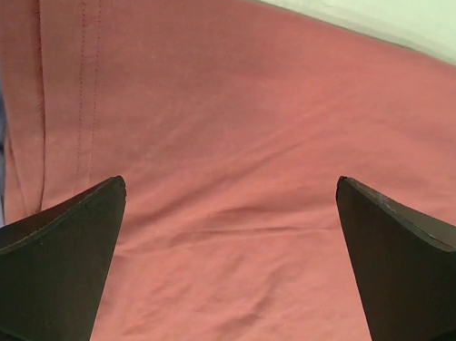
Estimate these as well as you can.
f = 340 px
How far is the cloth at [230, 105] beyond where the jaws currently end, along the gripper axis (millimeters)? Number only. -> 61
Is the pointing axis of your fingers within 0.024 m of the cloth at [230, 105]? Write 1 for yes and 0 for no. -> 1
